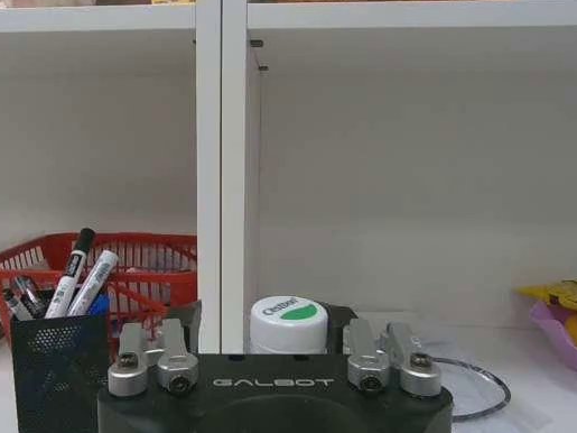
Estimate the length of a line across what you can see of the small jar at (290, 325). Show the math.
Actual span ≈ 3.1 cm
Edges: (250, 325), (327, 325)
Apparent span = 327 - 250 = 77 px
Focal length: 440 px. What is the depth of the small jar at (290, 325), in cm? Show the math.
Distance = focal length · actual span / apparent span = 440 · 3.1 / 77 = 17.7 cm
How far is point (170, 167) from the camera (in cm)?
58.3
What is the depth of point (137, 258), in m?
0.60
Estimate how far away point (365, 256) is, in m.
0.58
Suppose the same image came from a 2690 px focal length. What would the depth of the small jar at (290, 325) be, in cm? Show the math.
Distance = focal length · actual span / apparent span = 2690 · 3.1 / 77 = 108.3 cm
